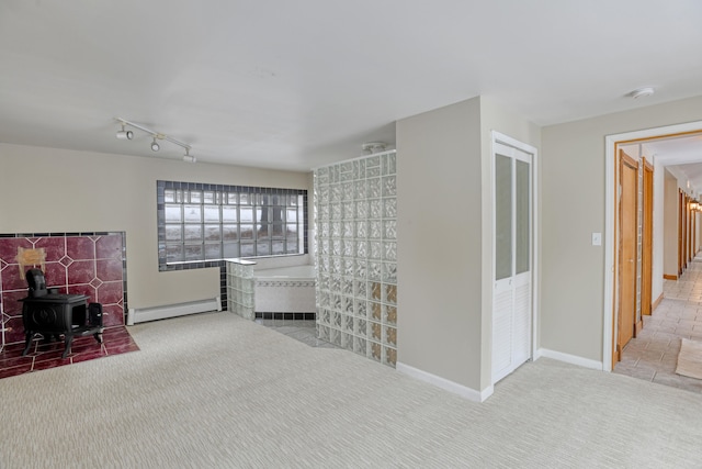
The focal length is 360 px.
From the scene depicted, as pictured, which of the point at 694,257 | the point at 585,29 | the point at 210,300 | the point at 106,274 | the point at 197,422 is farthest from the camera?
the point at 694,257

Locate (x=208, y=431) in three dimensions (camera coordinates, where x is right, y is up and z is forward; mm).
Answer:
(-943, -1304, 2365)

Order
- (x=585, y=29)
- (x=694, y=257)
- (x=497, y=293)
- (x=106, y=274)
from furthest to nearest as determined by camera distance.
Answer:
1. (x=694, y=257)
2. (x=106, y=274)
3. (x=497, y=293)
4. (x=585, y=29)

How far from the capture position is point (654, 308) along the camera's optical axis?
529 cm

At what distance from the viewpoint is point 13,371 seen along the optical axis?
333 cm

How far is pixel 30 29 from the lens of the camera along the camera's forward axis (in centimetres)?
170

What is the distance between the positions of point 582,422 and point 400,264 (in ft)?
5.62

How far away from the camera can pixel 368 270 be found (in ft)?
11.8

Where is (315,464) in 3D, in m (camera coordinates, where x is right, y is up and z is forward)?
(-0.20, -1.31, 2.04)

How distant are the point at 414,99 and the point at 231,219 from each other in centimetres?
410

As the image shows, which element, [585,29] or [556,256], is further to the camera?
[556,256]

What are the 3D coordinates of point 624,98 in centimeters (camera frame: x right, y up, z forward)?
(209, 104, 273)

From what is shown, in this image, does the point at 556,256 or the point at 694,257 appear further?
the point at 694,257

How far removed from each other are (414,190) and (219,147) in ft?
8.66

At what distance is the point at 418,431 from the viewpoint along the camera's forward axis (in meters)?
2.34

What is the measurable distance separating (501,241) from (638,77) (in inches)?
55.8

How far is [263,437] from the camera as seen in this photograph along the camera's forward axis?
2291mm

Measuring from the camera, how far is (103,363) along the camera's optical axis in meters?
3.55

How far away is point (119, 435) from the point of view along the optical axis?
91.4 inches

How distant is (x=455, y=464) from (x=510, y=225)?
1.94 meters

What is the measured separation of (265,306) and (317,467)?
337cm

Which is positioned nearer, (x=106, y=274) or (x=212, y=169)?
(x=106, y=274)

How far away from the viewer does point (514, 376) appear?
313cm
